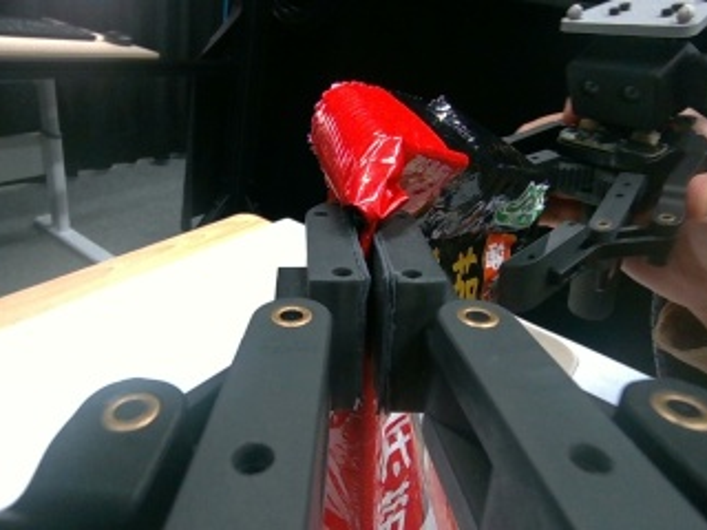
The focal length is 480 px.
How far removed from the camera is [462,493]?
0.07 meters

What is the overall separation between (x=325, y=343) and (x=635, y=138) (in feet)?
0.74

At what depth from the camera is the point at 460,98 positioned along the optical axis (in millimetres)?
1183

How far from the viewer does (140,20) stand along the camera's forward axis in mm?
2136

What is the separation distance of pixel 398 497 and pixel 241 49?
1.54 meters

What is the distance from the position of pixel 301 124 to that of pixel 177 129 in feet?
4.63

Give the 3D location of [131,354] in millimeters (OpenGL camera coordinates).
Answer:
(-190, -76, -397)

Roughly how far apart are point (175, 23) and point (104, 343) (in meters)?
2.38

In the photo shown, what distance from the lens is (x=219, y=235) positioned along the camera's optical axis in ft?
2.10

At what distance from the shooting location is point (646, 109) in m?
0.22

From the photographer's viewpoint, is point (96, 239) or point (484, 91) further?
point (96, 239)

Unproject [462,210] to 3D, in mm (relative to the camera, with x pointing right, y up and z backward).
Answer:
(32, 16, -145)

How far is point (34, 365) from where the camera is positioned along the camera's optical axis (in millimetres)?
364

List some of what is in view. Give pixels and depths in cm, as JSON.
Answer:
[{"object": "pouch", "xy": [376, 142], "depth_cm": 10.3}]

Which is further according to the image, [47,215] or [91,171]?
[91,171]

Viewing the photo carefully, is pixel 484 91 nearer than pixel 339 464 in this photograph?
No

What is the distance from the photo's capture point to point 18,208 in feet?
6.16

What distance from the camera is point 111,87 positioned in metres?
2.18
